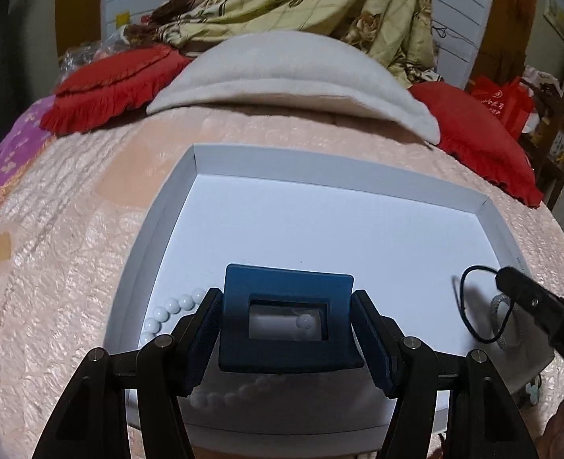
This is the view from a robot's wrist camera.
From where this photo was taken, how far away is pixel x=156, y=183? Roughly 20.7 cm from the viewpoint.
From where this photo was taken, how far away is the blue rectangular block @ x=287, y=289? Roughly 11.1 cm from the viewpoint.
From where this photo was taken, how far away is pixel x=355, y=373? Roughly 12.2 cm from the viewpoint.
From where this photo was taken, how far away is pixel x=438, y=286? Roughly 16.6 cm from the viewpoint.
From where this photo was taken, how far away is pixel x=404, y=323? Roughly 14.4 cm from the viewpoint.
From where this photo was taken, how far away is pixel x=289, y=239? Roughly 18.2 cm from the viewpoint.
